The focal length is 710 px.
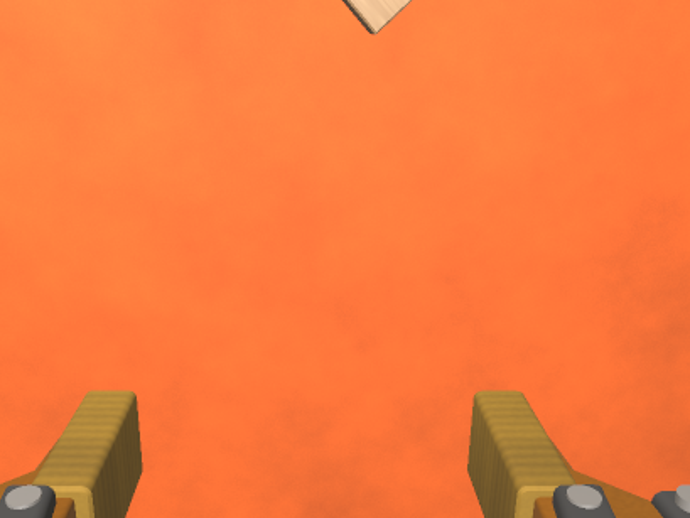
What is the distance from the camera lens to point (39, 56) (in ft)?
1.018

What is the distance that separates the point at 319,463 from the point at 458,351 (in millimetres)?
100

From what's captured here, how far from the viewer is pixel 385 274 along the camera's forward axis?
1.195 feet

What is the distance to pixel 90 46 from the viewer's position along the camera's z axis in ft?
1.022

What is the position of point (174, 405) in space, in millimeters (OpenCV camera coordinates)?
(-91, 78, 375)

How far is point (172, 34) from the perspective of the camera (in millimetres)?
314

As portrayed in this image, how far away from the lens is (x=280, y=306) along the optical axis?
36.3 centimetres

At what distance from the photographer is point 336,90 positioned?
1.085 feet

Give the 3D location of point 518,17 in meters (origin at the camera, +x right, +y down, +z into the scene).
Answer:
(0.079, -0.110, 0.330)

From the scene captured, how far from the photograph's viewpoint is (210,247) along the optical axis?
34.8 cm

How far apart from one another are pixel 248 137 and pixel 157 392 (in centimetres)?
14.3

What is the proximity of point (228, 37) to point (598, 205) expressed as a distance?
0.199m

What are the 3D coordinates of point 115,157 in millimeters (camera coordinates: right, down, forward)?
(-107, -47, 329)

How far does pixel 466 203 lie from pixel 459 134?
0.114ft

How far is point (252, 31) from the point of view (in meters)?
0.318

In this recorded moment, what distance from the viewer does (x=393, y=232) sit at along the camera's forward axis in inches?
14.06

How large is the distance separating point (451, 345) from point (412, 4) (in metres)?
0.173
